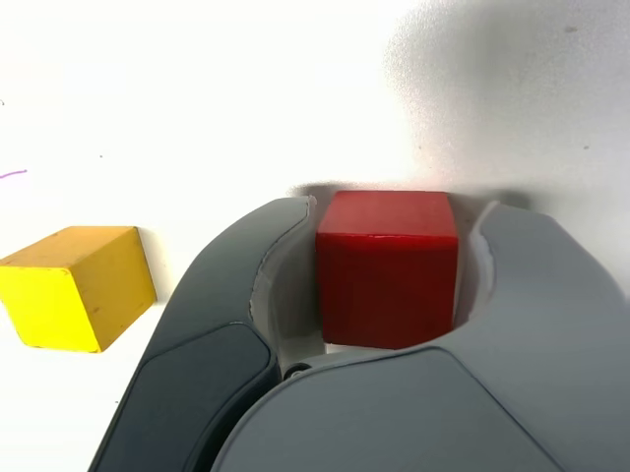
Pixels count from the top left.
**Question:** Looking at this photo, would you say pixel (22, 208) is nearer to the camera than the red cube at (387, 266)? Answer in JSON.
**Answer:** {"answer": false}

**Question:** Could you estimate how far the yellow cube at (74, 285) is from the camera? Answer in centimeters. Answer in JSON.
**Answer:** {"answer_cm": 14.3}

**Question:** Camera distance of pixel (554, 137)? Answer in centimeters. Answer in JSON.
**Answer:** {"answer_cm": 12.4}

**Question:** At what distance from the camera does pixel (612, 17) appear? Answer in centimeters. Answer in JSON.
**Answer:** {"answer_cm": 10.9}

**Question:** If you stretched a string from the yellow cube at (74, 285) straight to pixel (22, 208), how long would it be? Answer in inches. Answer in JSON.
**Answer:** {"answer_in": 3.0}

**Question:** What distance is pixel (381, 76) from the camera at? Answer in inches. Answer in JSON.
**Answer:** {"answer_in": 5.0}

